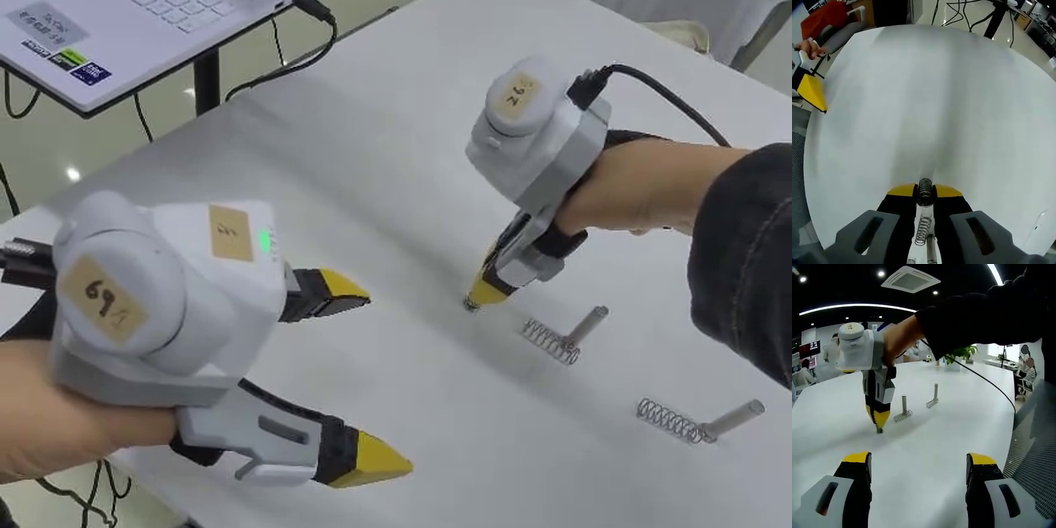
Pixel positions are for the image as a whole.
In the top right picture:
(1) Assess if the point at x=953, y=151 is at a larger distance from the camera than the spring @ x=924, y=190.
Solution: Yes.
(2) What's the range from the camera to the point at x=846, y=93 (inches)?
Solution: Around 6 in.
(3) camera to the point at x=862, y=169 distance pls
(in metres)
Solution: 0.14 m.
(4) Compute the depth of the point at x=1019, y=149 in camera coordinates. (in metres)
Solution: The camera is 0.15 m from the point at x=1019, y=149.
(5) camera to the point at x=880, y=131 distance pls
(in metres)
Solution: Maybe 0.15 m.
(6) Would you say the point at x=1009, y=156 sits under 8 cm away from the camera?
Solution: No.
